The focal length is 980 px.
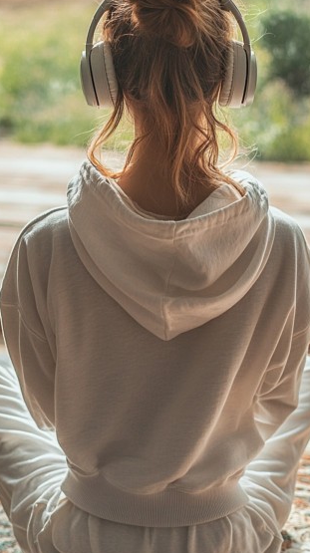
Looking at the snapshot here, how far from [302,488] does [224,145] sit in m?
0.82

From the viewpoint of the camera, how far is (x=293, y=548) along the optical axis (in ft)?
5.70

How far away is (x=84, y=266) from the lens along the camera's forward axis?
1385 mm

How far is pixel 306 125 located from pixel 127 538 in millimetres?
1899

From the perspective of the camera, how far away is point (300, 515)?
73.0 inches

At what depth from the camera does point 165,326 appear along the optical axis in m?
1.34

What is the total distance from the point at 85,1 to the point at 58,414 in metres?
2.47

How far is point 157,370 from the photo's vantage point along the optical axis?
140 centimetres

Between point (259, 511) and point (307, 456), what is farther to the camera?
point (307, 456)

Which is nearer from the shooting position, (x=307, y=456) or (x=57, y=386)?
(x=57, y=386)

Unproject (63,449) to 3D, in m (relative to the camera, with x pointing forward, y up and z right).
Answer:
(1.48, -0.26, -0.14)

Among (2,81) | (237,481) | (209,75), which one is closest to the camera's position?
(209,75)

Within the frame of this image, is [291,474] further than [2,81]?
No

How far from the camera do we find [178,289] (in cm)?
133

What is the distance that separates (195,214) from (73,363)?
29cm

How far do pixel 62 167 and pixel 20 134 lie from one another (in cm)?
29

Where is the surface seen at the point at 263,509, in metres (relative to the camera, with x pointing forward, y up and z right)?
(1.56, -0.37, 0.17)

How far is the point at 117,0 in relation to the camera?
127 cm

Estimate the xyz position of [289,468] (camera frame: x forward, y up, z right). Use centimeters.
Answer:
(164, -32, 23)

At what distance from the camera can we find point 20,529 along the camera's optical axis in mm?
1577

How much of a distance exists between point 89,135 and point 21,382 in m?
2.43

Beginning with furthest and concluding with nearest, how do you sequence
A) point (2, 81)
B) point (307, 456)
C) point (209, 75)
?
point (2, 81) > point (307, 456) > point (209, 75)

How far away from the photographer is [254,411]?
1.53m
